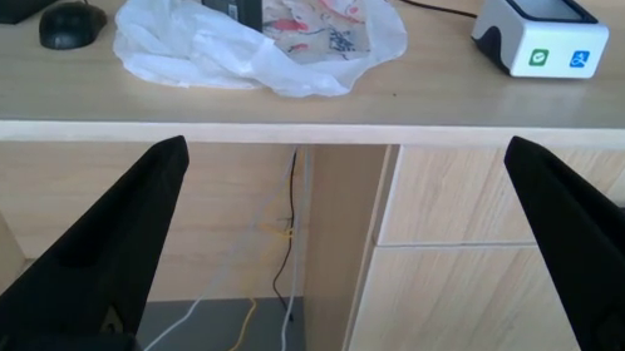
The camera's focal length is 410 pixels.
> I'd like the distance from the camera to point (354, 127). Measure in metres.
From where the picture was taken, point (354, 127) is about 0.337 m away.
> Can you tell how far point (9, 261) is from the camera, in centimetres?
The distance from the camera to point (9, 261) is 105.1 cm.
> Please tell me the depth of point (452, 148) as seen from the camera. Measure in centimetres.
From the viewpoint of this photo, point (452, 148) is 36.4 cm away.
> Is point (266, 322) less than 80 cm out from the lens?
no
